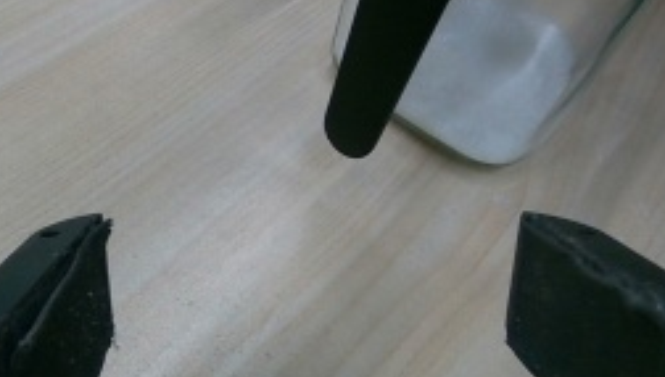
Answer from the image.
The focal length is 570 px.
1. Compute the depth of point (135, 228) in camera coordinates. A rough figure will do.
Measured from the camera, point (135, 228) is 148 mm away.
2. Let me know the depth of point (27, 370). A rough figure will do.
The depth of point (27, 370) is 63 mm.
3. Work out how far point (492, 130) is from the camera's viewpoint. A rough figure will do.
The camera sees point (492, 130) at a depth of 170 mm.
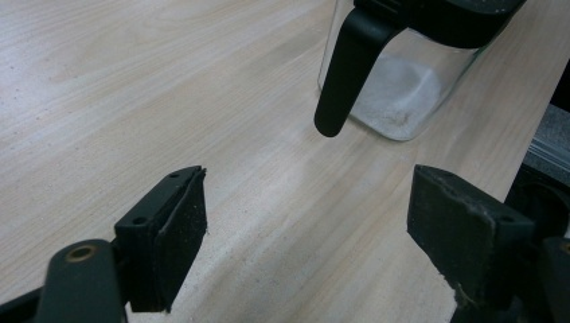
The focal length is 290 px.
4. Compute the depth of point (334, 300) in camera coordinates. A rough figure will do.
Measured from the camera, point (334, 300) is 124 mm away.
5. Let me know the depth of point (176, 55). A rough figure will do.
The depth of point (176, 55) is 200 mm.
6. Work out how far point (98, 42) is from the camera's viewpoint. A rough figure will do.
The camera sees point (98, 42) at a depth of 201 mm.
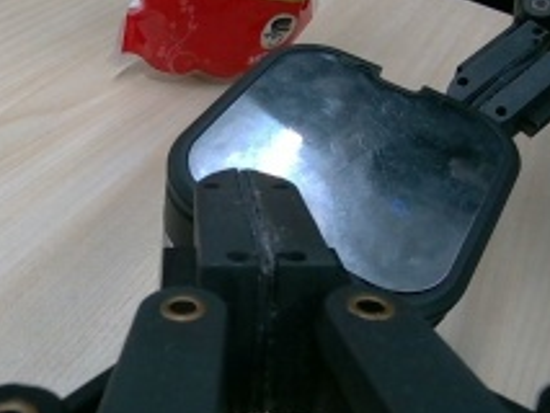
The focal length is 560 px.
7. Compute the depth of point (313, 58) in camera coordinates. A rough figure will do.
Measured from the camera, point (313, 58) is 176 mm away.
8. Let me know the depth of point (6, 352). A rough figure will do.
The depth of point (6, 352) is 180 mm.
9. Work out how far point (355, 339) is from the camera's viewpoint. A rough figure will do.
The camera sees point (355, 339) at a depth of 70 mm.
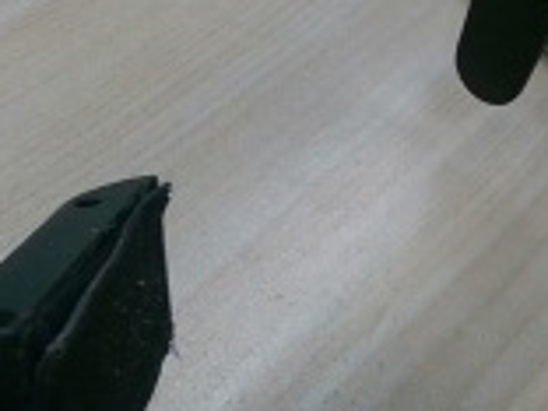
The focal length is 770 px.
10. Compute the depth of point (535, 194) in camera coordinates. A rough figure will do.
Measured from the camera, point (535, 194) is 156 mm away.
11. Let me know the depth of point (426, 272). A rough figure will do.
The depth of point (426, 272) is 148 mm.
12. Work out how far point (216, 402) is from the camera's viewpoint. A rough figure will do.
The camera sees point (216, 402) at a depth of 137 mm.
